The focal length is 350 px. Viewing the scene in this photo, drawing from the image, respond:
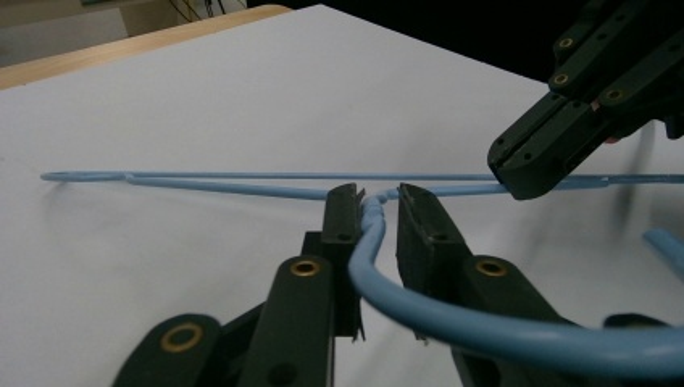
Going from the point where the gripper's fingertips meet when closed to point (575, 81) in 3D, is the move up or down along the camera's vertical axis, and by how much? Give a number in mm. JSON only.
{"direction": "up", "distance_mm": 54}

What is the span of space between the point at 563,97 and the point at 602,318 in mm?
129

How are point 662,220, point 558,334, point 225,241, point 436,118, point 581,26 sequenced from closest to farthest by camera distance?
1. point 558,334
2. point 581,26
3. point 225,241
4. point 662,220
5. point 436,118

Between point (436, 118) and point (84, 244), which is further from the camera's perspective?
point (436, 118)

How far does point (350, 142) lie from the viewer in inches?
11.34

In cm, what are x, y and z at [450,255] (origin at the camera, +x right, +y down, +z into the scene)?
(2.4, 1.4, 7.9)

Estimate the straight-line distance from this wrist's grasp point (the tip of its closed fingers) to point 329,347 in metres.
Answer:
0.06

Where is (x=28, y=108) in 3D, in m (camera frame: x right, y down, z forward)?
(-0.252, -0.068, 0.279)

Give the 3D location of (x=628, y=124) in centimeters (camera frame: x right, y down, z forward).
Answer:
(10.5, -2.5, 12.8)

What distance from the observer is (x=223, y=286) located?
18.5cm

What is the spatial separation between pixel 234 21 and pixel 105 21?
1.82 metres

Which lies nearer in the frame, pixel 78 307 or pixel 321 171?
pixel 78 307

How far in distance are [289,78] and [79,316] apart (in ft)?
0.89

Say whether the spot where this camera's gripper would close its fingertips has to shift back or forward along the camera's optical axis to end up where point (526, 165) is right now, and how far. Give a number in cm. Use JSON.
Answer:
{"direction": "forward", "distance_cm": 2.1}

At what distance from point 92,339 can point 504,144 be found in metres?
0.20

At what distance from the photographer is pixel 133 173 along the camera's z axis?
0.24 meters

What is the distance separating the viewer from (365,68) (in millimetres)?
389

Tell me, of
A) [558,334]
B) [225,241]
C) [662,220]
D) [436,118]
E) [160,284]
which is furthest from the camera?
[436,118]

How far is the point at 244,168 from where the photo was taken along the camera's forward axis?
0.25 metres

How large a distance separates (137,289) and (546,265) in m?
0.23

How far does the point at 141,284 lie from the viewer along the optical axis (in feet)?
0.59

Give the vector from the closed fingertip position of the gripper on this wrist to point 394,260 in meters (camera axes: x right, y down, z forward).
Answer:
(0.021, 0.032, 0.095)

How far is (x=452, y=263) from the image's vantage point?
0.08 meters

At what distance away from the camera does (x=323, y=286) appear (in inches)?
2.66

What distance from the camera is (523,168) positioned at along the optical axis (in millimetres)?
136

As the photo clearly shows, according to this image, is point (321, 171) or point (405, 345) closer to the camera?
point (405, 345)
